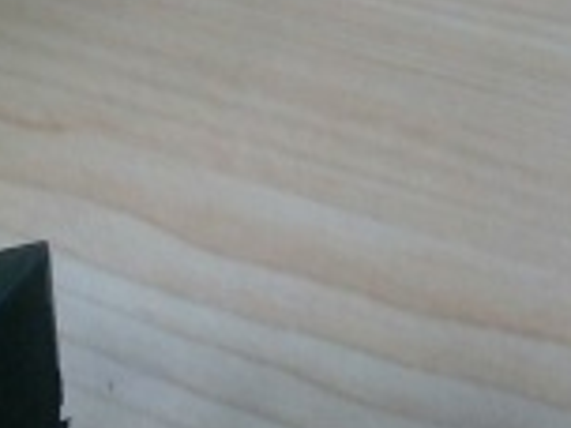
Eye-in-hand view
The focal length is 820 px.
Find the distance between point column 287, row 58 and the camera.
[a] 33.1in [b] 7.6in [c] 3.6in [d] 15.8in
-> b
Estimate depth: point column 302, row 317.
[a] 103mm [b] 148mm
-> b
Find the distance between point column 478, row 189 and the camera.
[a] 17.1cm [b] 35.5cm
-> a
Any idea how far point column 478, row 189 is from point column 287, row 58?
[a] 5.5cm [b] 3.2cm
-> a
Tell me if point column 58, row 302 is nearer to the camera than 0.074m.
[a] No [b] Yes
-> a
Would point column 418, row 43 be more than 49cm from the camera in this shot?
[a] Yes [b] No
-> b
